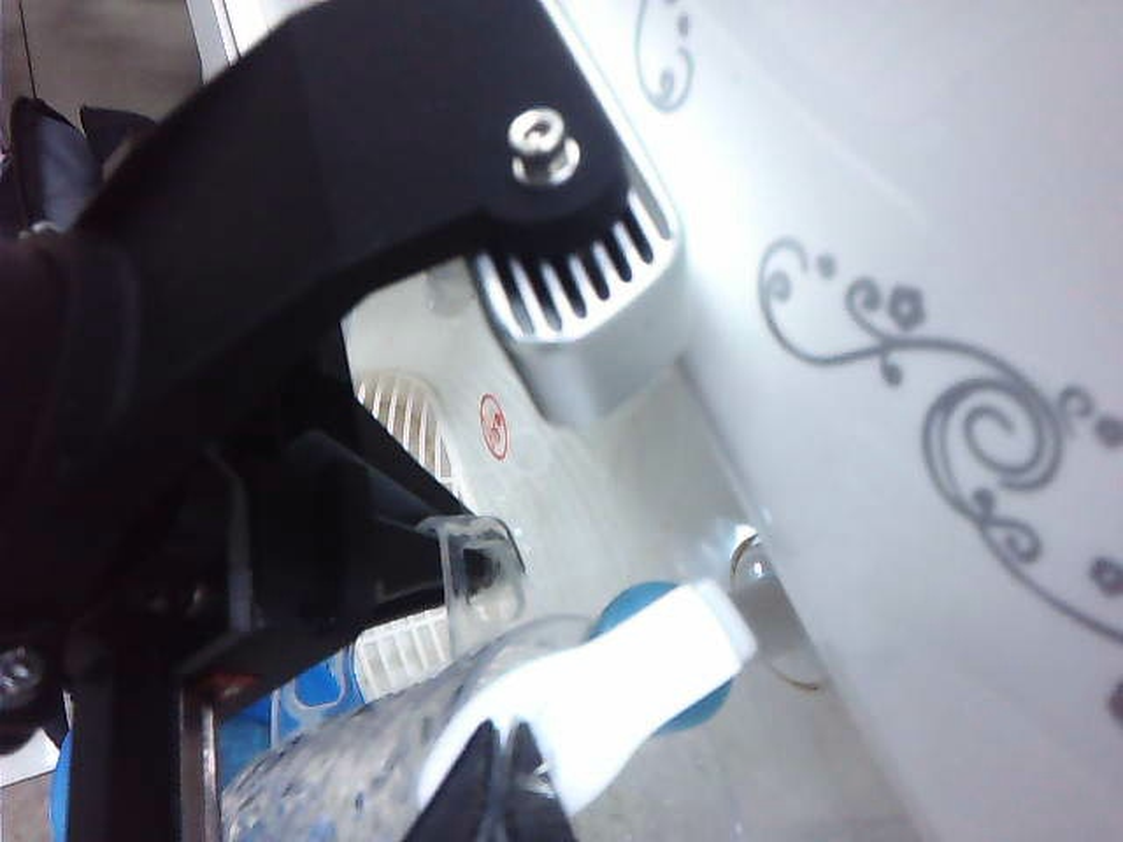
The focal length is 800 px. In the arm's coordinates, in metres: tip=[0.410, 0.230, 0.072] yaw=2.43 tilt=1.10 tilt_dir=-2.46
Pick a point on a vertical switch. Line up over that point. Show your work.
Vertical switch: pixel (604, 693)
Spot straight below the gripper: (425, 770)
Gap right in the picture ~ 0.015 m
Gap up in the picture ~ 0.007 m
Picture right, in the arm's axes = (cos(yaw), sin(yaw)) = (cos(2.43), sin(2.43)) = (-0.757, 0.653)
Picture up, in the arm's axes = (-sin(yaw), cos(yaw)) = (-0.653, -0.757)
Move = gap right * picture right + gap up * picture up = 0.015 * (-0.757, 0.653) + 0.007 * (-0.653, -0.757) = (-0.016, 0.004) m
Target = tip + move = (0.410, 0.230) + (-0.016, 0.004) = (0.394, 0.234) m
Length of the move = sqrt((-0.016)**2 + 0.004**2) = 0.016 m
Already lined up (within 0.02 m)? 0.016 < 0.02, so yes
